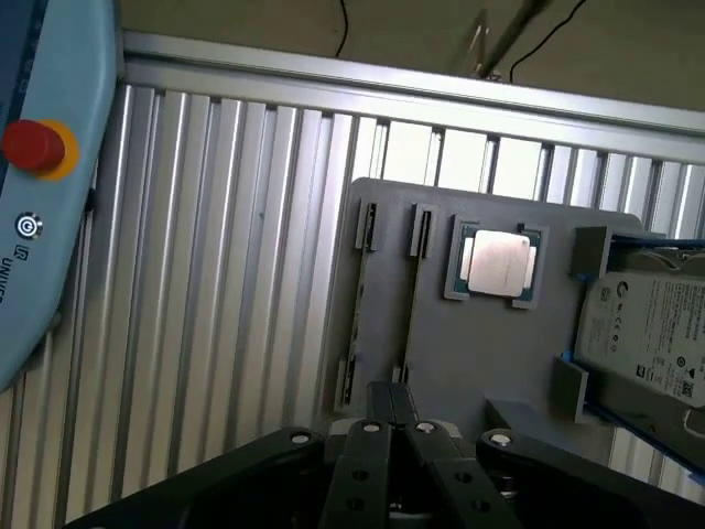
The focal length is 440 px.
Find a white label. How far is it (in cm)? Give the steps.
Location: (642, 322)
Edges: (639, 382), (655, 275)
Apparent size = √((655 − 639)² + (382 − 275)²) = 108 px
True size ≈ 5.9 cm
Distance from the camera = focal length × true size / apparent size = 440 × 5.9 / 108 = 24.0 cm
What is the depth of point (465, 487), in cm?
7.8
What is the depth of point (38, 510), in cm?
31.9
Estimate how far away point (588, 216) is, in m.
0.30
